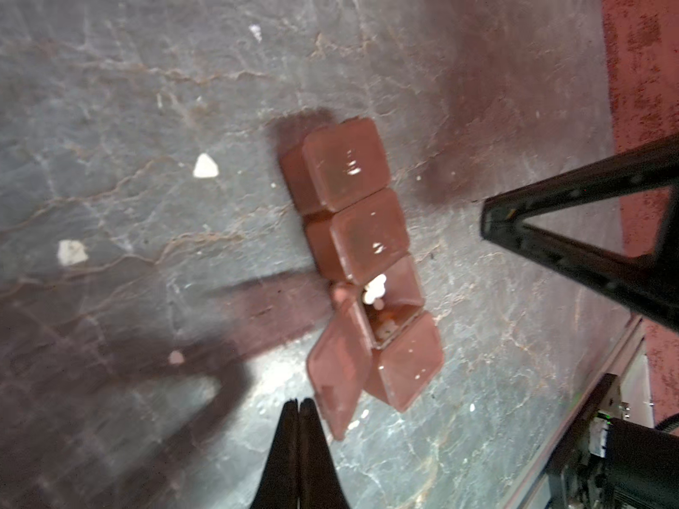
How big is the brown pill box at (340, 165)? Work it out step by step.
True size ≈ 4.3 cm
Opposite edges: (287, 185), (384, 150)
Size in pixels = √((384 - 287)² + (185 - 150)²) = 103 px
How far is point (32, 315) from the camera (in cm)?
7.9
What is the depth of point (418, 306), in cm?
13.6
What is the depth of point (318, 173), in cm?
10.5
